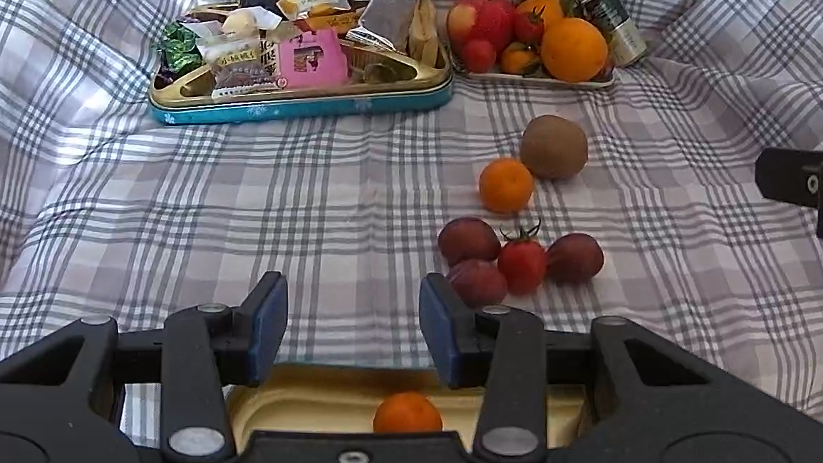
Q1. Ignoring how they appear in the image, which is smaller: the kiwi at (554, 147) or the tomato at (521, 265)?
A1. tomato

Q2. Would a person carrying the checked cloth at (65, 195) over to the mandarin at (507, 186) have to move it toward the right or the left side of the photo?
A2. right

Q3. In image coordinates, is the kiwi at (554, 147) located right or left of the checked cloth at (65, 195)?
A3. right

